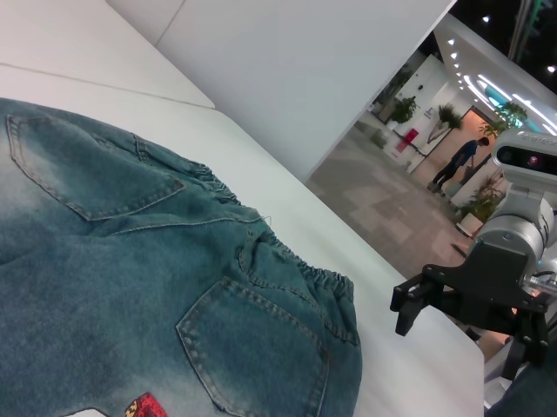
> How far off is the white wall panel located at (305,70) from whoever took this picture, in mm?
867
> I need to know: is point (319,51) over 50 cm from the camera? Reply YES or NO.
YES
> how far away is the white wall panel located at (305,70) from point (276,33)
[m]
0.080
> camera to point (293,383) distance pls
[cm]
38.0
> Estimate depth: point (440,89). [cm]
523.7
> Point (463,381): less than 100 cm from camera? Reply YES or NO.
YES
